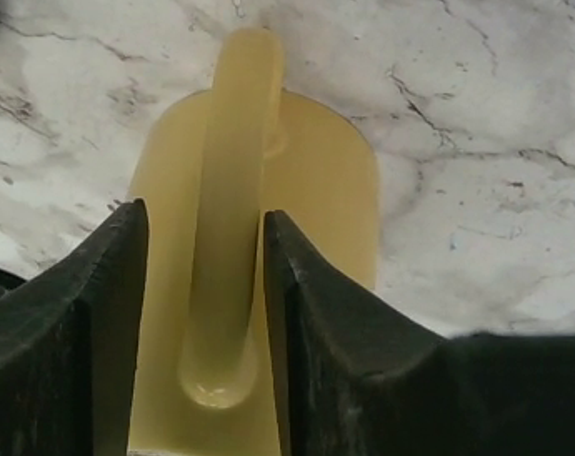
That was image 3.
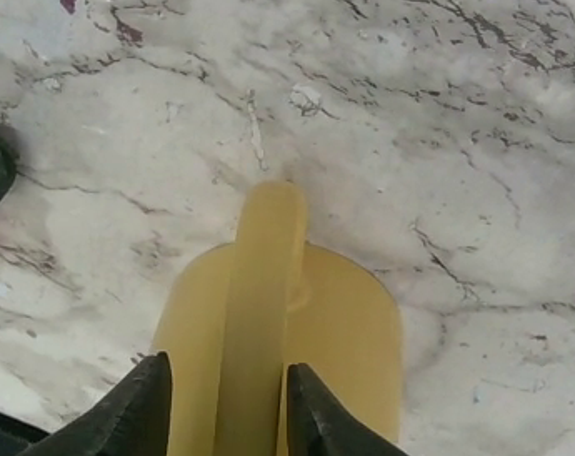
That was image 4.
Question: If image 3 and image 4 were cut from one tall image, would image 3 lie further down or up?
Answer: down

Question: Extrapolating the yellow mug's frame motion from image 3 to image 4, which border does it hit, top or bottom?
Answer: bottom

